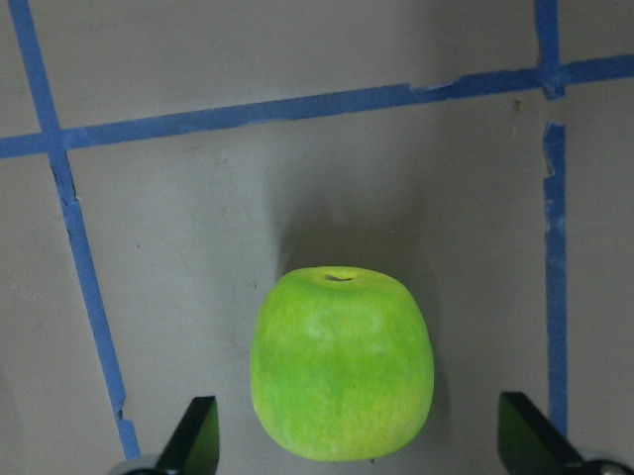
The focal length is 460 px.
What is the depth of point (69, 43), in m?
0.21
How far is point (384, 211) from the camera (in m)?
0.23
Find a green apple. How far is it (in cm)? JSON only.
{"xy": [342, 360], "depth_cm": 17.1}
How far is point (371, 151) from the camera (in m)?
0.22
